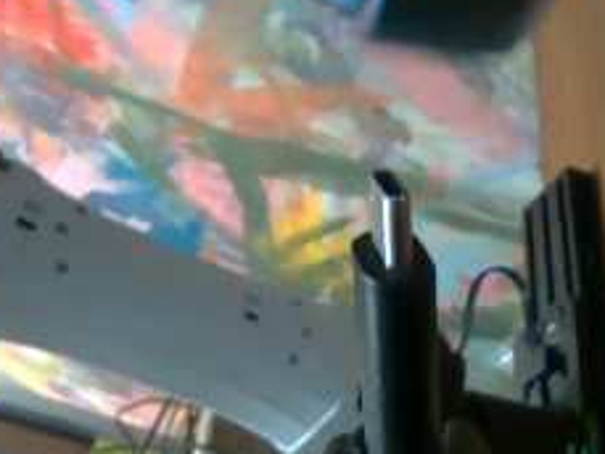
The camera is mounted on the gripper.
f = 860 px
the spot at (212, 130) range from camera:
116.5 centimetres
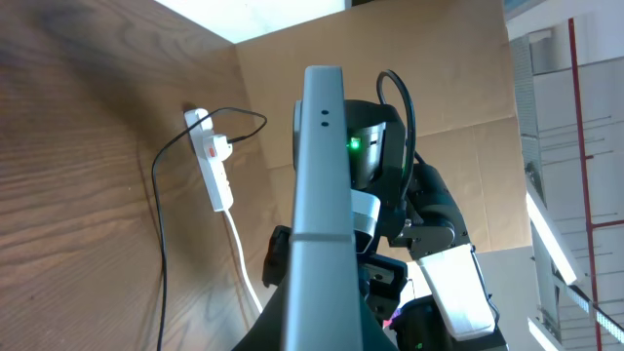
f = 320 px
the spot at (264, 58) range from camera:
98.1 centimetres
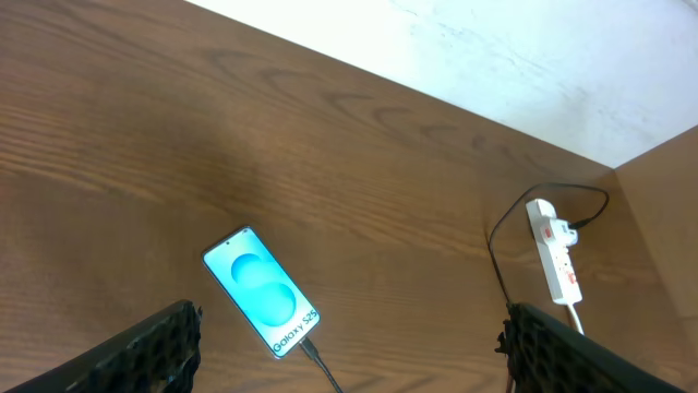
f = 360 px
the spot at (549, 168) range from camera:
83.9 centimetres
